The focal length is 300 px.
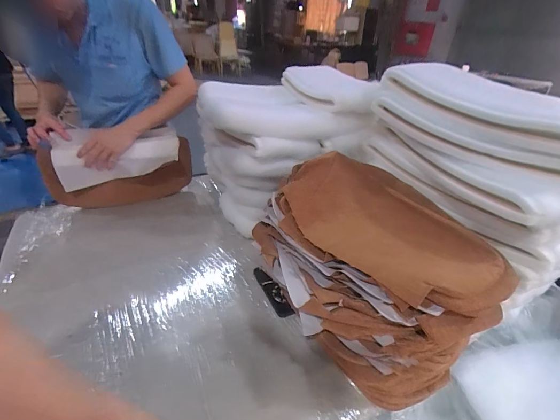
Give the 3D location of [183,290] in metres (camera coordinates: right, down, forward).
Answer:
(-0.242, 0.203, 0.748)

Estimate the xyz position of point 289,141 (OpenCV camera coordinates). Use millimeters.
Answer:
(26, -179, 781)

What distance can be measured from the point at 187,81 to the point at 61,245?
24.46 inches

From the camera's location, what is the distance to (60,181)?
0.91 meters

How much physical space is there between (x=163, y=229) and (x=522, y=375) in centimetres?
103.0

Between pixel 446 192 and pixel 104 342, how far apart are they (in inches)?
31.64

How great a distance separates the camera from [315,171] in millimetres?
682

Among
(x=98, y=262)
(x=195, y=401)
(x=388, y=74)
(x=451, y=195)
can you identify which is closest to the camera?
(x=195, y=401)

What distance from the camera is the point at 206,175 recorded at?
1226mm

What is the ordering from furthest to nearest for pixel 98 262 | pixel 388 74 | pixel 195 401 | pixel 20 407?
pixel 98 262 > pixel 388 74 > pixel 195 401 > pixel 20 407

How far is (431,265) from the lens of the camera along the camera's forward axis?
48.8 centimetres

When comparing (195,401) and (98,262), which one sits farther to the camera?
(98,262)

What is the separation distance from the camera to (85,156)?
3.006 feet

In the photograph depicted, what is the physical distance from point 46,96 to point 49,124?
0.17 metres

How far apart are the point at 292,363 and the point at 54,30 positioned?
3.378 ft

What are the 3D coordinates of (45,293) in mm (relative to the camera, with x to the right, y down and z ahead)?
(-546, 195, 694)

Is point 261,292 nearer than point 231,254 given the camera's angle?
Yes

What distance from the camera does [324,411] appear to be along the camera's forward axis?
0.53m

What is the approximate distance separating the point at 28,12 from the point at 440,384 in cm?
131.1

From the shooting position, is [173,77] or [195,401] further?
[173,77]

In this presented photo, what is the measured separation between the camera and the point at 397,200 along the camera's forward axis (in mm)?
682

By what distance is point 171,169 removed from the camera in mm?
1065

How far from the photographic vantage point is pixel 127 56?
2.818 ft
